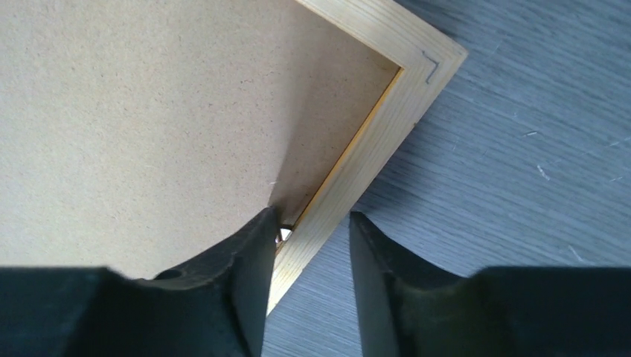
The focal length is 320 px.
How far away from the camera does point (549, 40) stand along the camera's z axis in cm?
10.7

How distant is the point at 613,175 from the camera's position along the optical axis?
125 millimetres

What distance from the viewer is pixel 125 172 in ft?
0.532

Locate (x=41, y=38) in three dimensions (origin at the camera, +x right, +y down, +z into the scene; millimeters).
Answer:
(-117, -60, 135)

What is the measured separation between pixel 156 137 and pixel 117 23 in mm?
48

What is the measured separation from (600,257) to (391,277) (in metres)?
0.135

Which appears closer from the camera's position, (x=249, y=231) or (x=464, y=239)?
(x=249, y=231)

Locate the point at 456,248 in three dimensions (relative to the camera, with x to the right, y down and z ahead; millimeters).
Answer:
(68, 34, 156)

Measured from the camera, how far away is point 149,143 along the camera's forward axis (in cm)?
15.0

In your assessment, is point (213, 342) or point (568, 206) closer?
point (213, 342)

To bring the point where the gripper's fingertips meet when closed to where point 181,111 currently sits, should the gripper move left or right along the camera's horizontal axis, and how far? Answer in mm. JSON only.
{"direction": "left", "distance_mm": 56}

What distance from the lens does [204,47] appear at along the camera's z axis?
0.402 ft

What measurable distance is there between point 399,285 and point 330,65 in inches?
3.35

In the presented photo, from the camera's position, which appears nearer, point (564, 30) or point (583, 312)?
point (583, 312)

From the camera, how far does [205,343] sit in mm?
61

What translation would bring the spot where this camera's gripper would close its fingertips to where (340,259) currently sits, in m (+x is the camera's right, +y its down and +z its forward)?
(0.015, 0.026, 0.024)

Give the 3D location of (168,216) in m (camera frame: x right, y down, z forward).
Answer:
(-0.080, 0.019, 0.172)

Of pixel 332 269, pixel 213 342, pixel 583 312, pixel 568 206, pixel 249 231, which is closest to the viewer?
pixel 583 312

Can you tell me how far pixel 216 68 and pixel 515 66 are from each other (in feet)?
0.363

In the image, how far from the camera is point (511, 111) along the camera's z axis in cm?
12.0

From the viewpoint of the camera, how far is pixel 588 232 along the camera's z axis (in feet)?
0.456

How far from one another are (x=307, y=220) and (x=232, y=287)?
0.072m

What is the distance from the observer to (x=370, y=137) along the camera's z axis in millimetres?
121

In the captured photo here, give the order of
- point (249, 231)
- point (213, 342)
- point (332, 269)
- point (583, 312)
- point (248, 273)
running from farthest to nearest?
point (332, 269) > point (249, 231) > point (248, 273) > point (213, 342) > point (583, 312)

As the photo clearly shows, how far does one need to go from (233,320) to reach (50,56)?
0.145 metres

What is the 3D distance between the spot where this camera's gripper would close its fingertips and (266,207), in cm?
2.3

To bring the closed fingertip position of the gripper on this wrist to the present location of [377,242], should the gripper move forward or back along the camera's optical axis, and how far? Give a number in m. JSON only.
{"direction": "back", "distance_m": 0.049}
